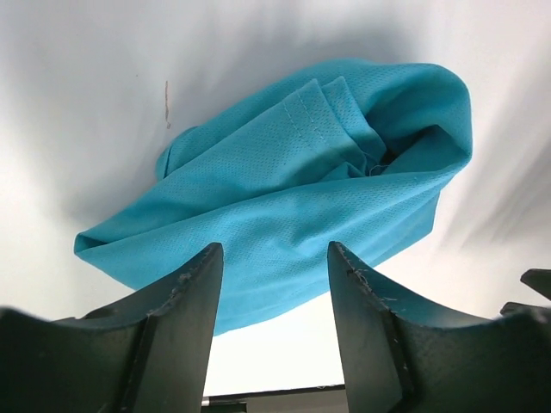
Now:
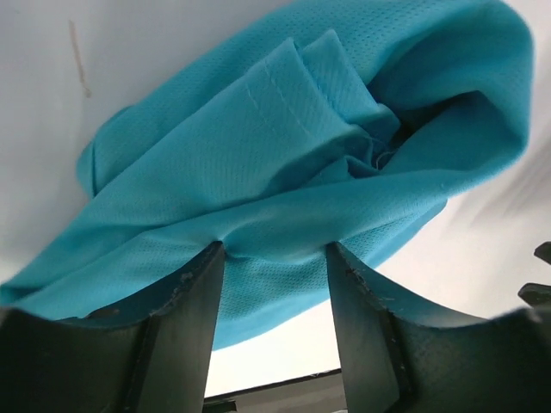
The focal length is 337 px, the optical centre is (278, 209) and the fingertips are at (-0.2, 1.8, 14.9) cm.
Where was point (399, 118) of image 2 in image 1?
[386, 144]
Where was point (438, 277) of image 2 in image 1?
[435, 295]
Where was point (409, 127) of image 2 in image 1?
[393, 153]
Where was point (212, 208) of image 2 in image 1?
[244, 196]
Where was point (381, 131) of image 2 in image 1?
[372, 151]
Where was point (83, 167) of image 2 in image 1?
[161, 162]
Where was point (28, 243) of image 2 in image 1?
[102, 210]
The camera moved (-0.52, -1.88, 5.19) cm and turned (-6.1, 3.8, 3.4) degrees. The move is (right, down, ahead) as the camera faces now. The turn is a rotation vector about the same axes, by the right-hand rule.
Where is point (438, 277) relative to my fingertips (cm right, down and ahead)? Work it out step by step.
Same point in image 1: (435, 295)
Lens distortion: small
Corrected for the turn = (435, 295) rotated by (6.1, -3.8, -3.4) degrees = (409, 248)
Parallax in x = 409 - 438 = -29 px
Pixels from centre = 409 - 278 = 131 px
Depth = (focal length * move right - pixels from centre * move ahead) / parallax = (337 * (-0.52) - 131 * 5.19) / (-29) = (-175.24 - 679.89) / (-29) = -855.13 / (-29) = 29.5 cm
Right of the camera = (x - centre x) * depth / focal length = (438 - 278) * 29.5 / 337 = 14.0 cm
Down from the camera = (y - centre y) * depth / focal length = (277 - 209) * 29.5 / 337 = 6.0 cm
Offset = (right, down, depth) - fingertips = (14.0, 6.0, 29.5) - (-0.2, 1.8, 14.9) = (14.2, 4.2, 14.6) cm
Between the fingers? no
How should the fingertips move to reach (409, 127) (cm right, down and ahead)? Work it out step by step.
Same point in image 1: (393, 153)
Lens distortion: small
Corrected for the turn = (393, 153) rotated by (6.1, -3.8, -3.4) degrees = (366, 111)
Parallax in x = 366 - 409 = -43 px
Pixels from centre = 366 - 278 = 88 px
Depth = (focal length * move right - pixels from centre * move ahead) / parallax = (337 * (-0.52) - 88 * 5.19) / (-43) = (-175.24 - 456.72) / (-43) = -631.96 / (-43) = 14.7 cm
Right of the camera = (x - centre x) * depth / focal length = (409 - 278) * 14.7 / 337 = 5.7 cm
Down from the camera = (y - centre y) * depth / focal length = (127 - 209) * 14.7 / 337 = -3.6 cm
Offset = (right, down, depth) - fingertips = (5.7, -3.6, 14.7) - (-0.2, 1.8, 14.9) = (5.9, -5.4, -0.2) cm
Between the fingers? no
